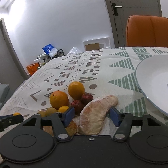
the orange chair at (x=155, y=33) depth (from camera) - 18.5in
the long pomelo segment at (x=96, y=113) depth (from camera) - 5.9in
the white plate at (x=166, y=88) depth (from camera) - 5.7in
